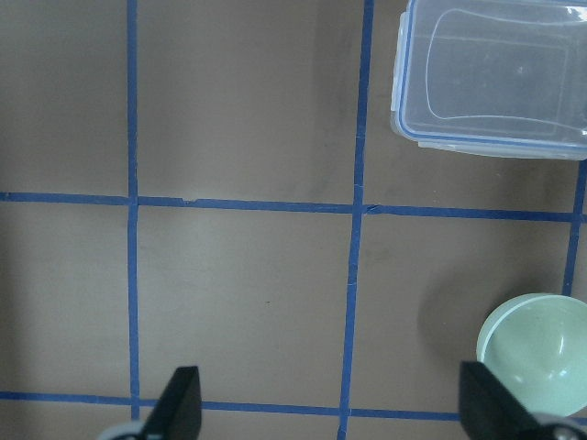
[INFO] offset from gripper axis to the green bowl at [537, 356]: 0.259 meters right / 0.130 meters down.
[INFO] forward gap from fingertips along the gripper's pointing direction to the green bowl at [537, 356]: 0.307 meters.
